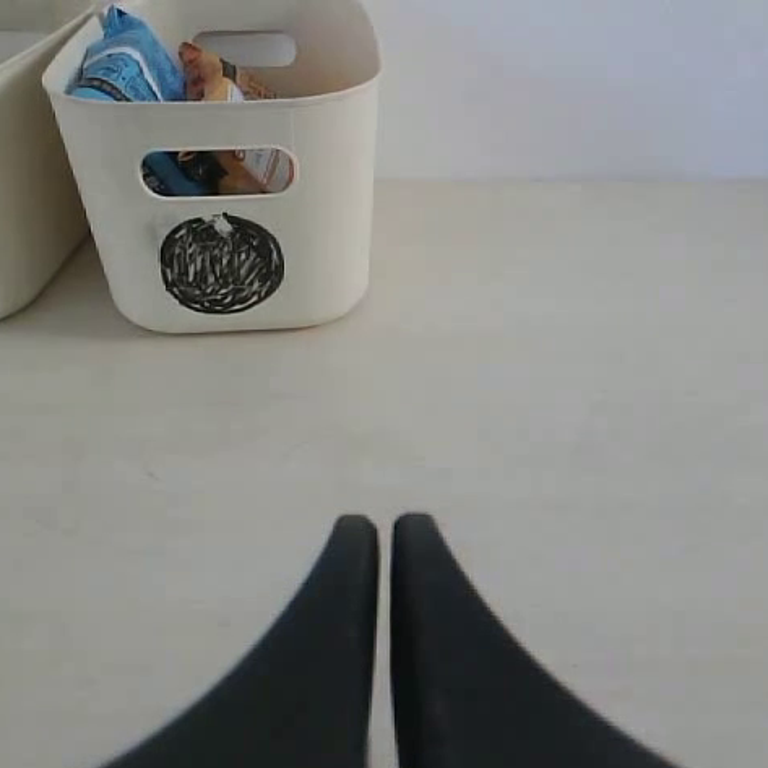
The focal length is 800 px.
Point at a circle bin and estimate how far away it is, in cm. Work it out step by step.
Pixel: (286, 258)
Endpoints: (73, 166), (372, 166)
Span in the image = 372 - 73 = 299 px
Actual span ≈ 15.7 cm
Depth = focal length · actual span / span in the image = 800 · 15.7 / 299 = 42.0 cm
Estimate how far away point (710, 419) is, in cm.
41.9
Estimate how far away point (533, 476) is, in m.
0.38
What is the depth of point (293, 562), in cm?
34.0
